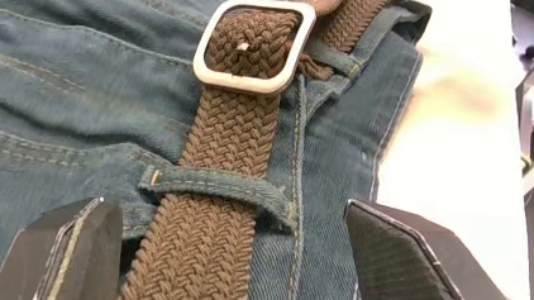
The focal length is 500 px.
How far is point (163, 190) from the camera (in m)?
0.172
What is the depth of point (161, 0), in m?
0.278
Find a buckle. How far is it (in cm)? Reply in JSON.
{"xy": [272, 86], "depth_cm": 19.9}
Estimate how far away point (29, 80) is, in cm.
21.5
